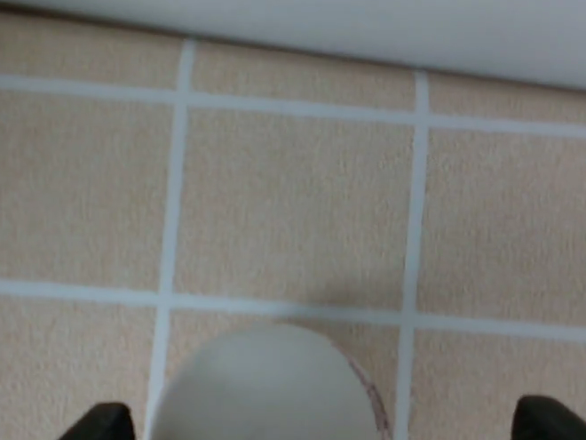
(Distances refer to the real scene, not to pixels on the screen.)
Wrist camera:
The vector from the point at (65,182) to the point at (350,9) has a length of 6.2 centimeters.
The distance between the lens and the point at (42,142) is 15.4 centimeters.
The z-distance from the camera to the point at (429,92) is 15.7 centimeters.
